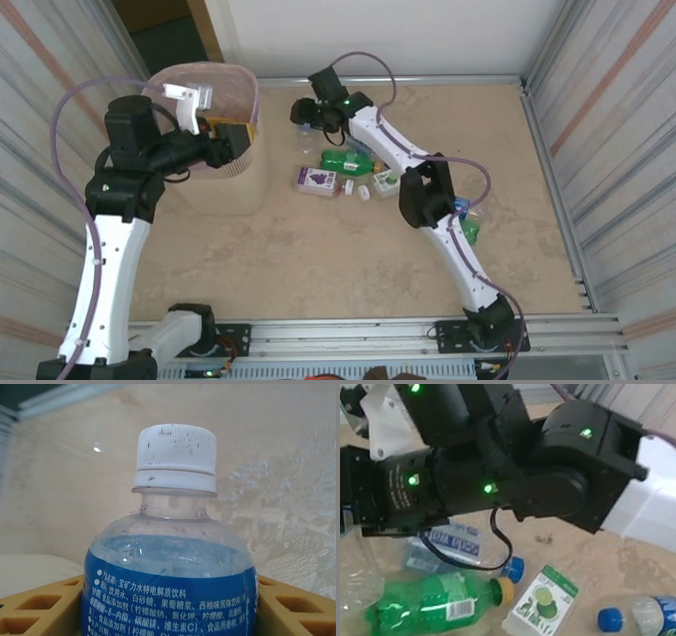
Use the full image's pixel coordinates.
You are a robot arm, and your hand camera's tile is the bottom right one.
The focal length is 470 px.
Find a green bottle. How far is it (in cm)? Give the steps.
Pixel: (433, 604)
Edges: (367, 618), (503, 588)
Size in pixels = √((503 − 367)² + (618 − 588)²) = 139 px
Actual size ≈ 14.8 cm
Depth = focal length × actual size ÷ size in pixels = 470 × 14.8 ÷ 139 = 50.0 cm
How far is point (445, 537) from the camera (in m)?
0.525
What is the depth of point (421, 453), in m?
0.354
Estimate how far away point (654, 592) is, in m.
0.695
